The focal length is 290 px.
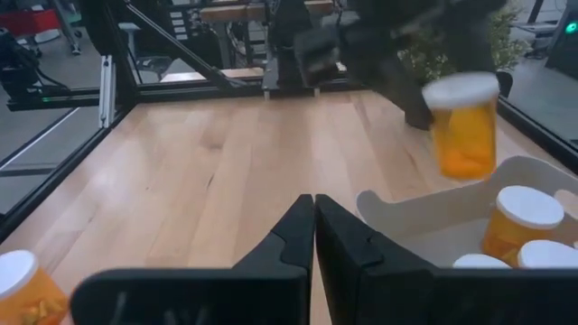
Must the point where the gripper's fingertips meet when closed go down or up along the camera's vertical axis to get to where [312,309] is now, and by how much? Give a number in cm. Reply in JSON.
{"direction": "down", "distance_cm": 11.0}

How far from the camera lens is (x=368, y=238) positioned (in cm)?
7.0

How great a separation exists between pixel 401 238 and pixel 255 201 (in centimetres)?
17.6

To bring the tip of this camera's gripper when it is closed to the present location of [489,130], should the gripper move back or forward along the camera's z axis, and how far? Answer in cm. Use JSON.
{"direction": "forward", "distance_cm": 9.1}

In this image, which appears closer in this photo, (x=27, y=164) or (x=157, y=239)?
(x=157, y=239)

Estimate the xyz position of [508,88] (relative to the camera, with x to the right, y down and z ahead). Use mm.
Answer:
(427, -142, 556)

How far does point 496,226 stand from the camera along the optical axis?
0.885 ft

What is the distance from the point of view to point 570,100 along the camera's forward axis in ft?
8.622

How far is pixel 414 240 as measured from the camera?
1.003 ft

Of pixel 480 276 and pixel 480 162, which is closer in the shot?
pixel 480 276

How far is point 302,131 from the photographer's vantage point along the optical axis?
19.86 inches

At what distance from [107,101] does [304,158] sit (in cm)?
42.0

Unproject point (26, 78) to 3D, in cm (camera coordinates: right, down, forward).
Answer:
(-57.0, -18.6, 63.3)

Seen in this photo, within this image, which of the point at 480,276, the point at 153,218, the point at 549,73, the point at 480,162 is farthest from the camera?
the point at 549,73

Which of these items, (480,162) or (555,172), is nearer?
(480,162)

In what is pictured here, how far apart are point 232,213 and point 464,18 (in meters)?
0.296

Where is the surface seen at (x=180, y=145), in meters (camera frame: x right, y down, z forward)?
(-0.180, -0.029, 0.492)

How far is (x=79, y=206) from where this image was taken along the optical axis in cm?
38.3

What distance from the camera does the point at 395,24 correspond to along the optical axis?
226mm

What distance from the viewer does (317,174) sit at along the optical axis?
405 mm

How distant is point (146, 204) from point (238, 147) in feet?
0.534

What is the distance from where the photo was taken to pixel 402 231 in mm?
303

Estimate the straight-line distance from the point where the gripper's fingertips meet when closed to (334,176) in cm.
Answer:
29.5

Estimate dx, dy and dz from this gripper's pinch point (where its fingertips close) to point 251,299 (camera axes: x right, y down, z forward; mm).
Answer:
(-15, -3, -76)

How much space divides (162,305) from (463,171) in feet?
0.742

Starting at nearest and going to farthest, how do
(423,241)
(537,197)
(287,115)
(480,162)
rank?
(480,162) → (537,197) → (423,241) → (287,115)

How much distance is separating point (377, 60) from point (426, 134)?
295mm
